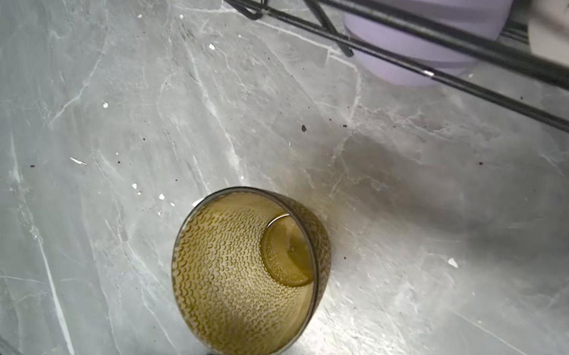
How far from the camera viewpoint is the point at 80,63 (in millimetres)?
294

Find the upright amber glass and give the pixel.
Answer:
[250,272]

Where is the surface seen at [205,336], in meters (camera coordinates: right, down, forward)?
(-0.037, 0.071, 0.153)

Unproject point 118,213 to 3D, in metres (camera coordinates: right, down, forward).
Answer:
(-0.134, 0.028, 0.272)

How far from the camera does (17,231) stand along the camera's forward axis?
1.018 ft

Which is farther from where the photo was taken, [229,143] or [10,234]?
[10,234]

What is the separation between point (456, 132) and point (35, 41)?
36.2 centimetres

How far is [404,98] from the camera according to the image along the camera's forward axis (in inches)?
7.81

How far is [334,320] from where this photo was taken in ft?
0.676

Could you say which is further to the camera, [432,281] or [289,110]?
[289,110]

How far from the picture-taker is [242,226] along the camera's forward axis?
0.201 meters

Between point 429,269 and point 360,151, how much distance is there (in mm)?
81

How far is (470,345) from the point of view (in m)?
0.177

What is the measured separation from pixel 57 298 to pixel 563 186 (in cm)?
38.4

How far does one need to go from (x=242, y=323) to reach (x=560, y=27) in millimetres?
195

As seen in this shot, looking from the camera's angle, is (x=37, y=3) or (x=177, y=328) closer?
(x=177, y=328)

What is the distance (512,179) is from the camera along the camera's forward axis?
0.175m

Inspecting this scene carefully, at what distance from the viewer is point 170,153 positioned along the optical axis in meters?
0.257
